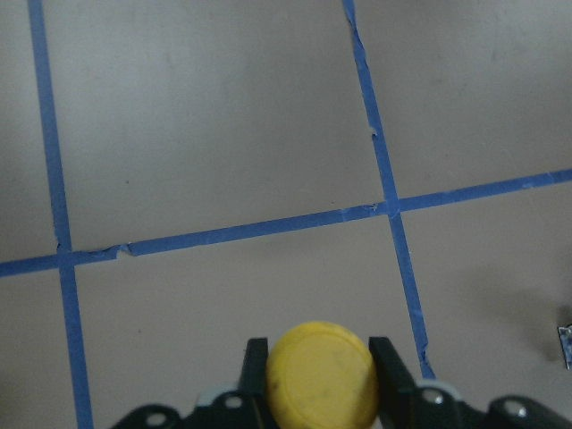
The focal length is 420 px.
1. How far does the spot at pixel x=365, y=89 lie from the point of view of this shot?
332 millimeters, roughly.
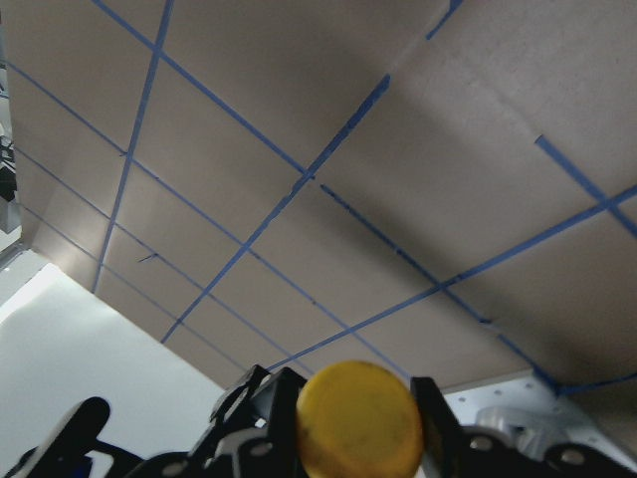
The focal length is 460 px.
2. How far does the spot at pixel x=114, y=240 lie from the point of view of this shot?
1012 millimeters, roughly.
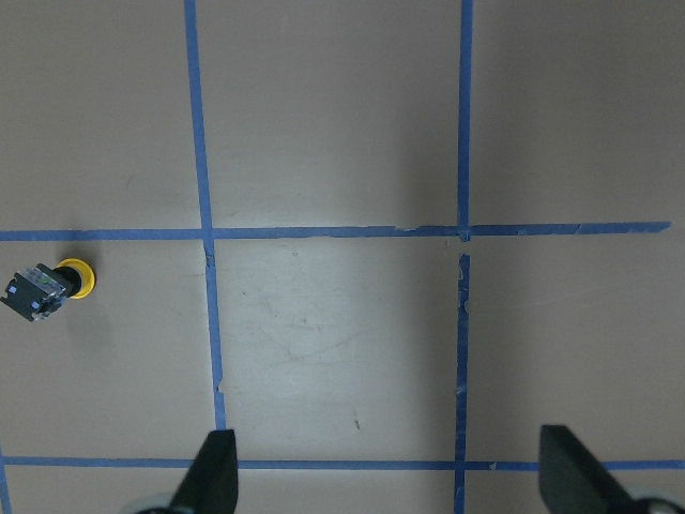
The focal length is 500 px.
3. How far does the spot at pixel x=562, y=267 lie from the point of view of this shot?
462 millimeters, roughly.
